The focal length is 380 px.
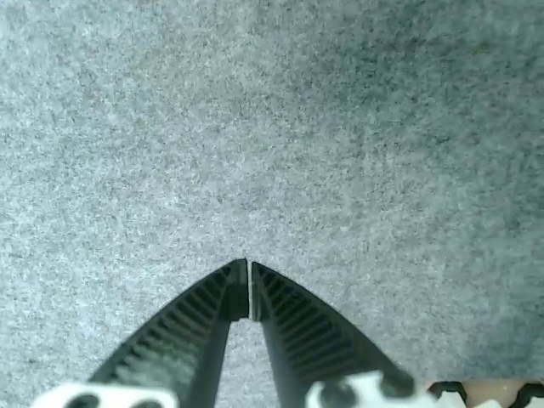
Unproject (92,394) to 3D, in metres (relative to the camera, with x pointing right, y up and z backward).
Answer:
(-0.034, -0.036, -0.073)

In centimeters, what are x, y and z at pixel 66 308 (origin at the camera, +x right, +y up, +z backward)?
(-13.5, -6.8, -25.5)

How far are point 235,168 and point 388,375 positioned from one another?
0.156 metres

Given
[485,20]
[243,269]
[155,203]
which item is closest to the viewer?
[243,269]

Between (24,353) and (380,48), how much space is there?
0.988ft

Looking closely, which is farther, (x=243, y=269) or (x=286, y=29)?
(x=286, y=29)

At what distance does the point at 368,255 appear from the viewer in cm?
22.7

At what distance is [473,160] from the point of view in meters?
0.207

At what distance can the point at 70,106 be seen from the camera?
0.709 feet

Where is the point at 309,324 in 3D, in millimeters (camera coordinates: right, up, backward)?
(10, -31, -100)

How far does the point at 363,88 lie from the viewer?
20.1 cm

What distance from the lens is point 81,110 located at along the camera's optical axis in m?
0.216

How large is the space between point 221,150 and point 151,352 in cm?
14.4

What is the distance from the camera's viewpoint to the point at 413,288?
231 mm

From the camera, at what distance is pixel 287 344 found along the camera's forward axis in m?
0.093

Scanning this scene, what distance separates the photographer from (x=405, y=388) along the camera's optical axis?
7.5 centimetres

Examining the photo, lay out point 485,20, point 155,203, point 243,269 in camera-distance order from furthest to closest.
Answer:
1. point 155,203
2. point 485,20
3. point 243,269

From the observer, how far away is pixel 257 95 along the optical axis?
206 millimetres

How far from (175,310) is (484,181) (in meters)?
0.182

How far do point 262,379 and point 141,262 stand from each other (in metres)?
0.113

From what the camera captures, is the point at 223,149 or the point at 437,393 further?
the point at 437,393

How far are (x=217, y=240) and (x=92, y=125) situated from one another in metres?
0.096

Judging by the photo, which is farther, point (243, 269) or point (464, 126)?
point (464, 126)
